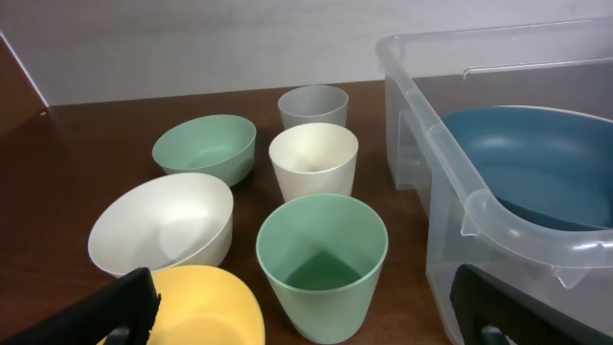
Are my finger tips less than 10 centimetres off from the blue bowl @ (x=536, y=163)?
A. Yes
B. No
B. No
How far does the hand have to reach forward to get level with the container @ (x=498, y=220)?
3.0 centimetres
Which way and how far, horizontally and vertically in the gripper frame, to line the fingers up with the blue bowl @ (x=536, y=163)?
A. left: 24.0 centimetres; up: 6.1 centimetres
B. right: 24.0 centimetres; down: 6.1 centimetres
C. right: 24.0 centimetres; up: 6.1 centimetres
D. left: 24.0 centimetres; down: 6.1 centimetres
B. right: 24.0 centimetres; down: 6.1 centimetres
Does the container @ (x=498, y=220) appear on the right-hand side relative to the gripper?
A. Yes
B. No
A. Yes
